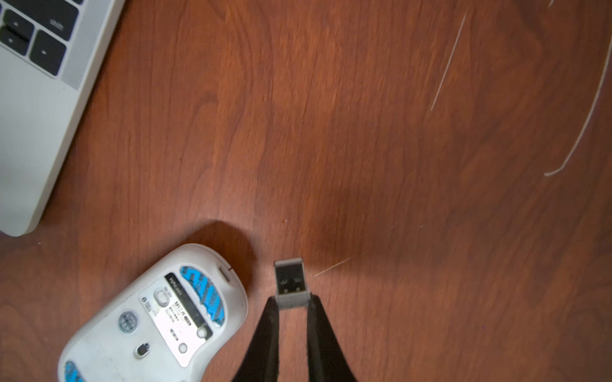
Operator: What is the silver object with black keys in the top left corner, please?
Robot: It is the corner of a laptop.
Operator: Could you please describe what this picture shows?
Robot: A gripper with dark fingers is at a small metal-ended piece above a scratched brown wood-grain table, with an upturned white computer mouse and the corner of a silver laptop to the left.
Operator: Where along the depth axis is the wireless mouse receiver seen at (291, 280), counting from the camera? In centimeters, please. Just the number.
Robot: 9.4
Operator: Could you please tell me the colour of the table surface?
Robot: Reddish brown
